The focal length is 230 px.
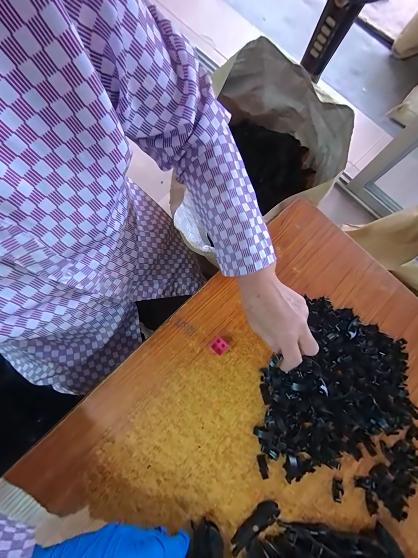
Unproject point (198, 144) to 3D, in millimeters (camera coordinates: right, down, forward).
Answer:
(-11, -153, 261)

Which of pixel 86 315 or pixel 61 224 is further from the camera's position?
pixel 86 315

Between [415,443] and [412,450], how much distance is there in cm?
1.1

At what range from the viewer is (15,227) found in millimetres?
188

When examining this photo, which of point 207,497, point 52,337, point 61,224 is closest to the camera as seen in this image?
point 61,224

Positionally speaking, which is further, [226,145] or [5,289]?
[226,145]

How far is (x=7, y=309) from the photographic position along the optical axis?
218 mm

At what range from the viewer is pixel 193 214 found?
1.529ft

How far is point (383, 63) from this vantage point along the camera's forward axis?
131.5 cm

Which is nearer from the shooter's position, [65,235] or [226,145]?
[65,235]

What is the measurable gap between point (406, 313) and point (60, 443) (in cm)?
54.5

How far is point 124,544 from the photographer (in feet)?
0.78

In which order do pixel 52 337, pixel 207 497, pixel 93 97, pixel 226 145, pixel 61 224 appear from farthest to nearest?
pixel 52 337 > pixel 207 497 > pixel 226 145 > pixel 61 224 > pixel 93 97

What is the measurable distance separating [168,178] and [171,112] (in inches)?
33.69

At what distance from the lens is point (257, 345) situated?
352 mm

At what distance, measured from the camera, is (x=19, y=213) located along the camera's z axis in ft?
0.60

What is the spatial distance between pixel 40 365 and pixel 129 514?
26.3 cm

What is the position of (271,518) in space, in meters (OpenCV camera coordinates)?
(0.079, 0.301, 0.289)

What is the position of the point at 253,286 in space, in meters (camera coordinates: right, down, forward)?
(0.056, 0.009, 0.286)

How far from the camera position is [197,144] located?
26.3cm

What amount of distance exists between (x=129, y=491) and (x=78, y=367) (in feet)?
0.67

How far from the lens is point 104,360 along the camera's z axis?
1.389 feet

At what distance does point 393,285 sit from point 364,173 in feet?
2.93
